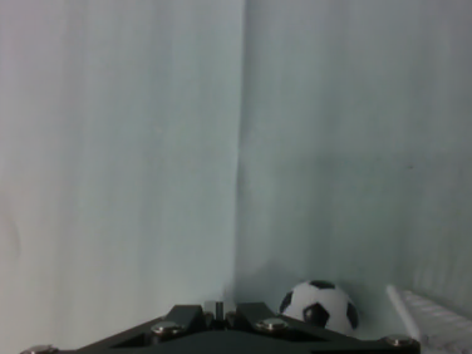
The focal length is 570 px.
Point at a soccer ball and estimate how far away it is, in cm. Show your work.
Location: (316, 303)
Edge pixels: (287, 292), (356, 315)
Apparent span = √((356 - 287)² + (315 - 292)²) = 73 px
True span ≈ 3.0 cm
Depth = focal length · true span / apparent span = 570 · 3.0 / 73 = 23.4 cm
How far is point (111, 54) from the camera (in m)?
0.256
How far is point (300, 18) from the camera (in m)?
0.248
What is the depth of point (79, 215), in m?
0.263
